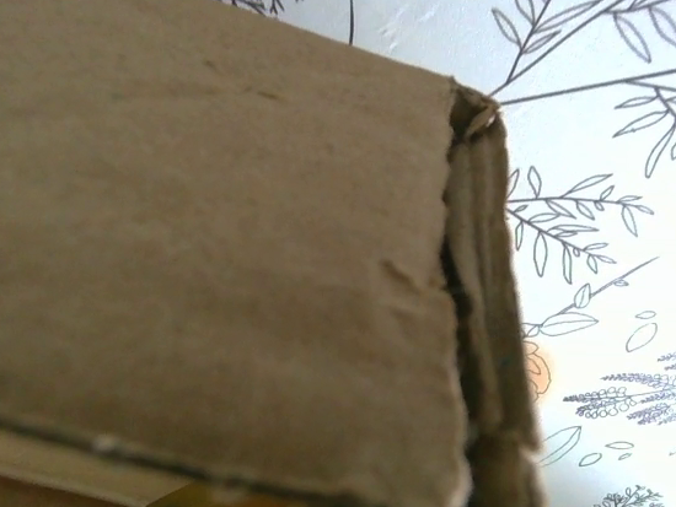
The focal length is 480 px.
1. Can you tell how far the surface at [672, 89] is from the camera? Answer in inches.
3in.
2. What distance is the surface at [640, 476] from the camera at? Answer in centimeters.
13cm.
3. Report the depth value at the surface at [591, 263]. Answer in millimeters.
100mm.
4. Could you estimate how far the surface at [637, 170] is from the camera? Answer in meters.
0.09m.
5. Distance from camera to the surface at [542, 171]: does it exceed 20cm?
Nope.
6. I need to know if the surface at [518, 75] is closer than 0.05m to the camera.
Nope.
